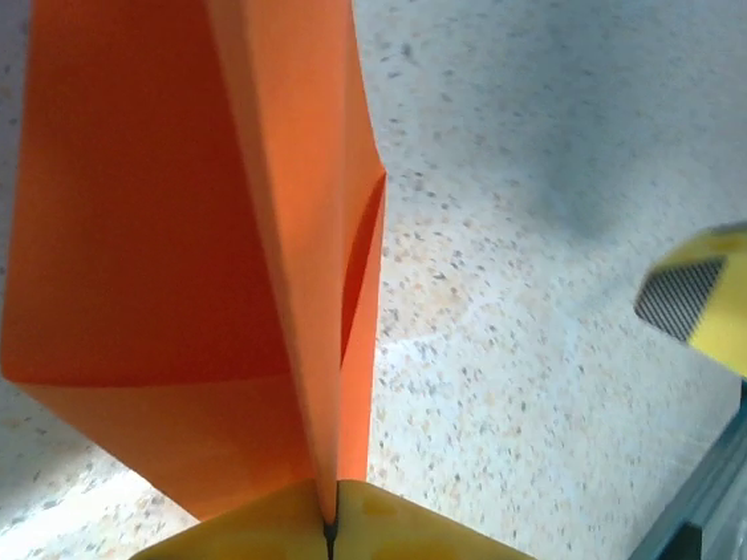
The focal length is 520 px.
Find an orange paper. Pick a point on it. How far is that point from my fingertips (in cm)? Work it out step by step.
Where the fingertips would meet: at (332, 507), depth ≈ 9.3 cm
Orange paper: at (190, 305), depth ≈ 9.4 cm
Forward = object depth − fingertip depth = 9.4 − 9.3 = 0.1 cm
Right of the fingertips ≈ -2.6 cm
Down from the fingertips ≈ -3.6 cm
Distance = √(forward² + right² + down²) = √(0.1² + (-2.6)² + (-3.6)²) = 4.4 cm
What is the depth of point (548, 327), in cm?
22.0
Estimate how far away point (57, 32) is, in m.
0.09
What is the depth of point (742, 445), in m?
0.48
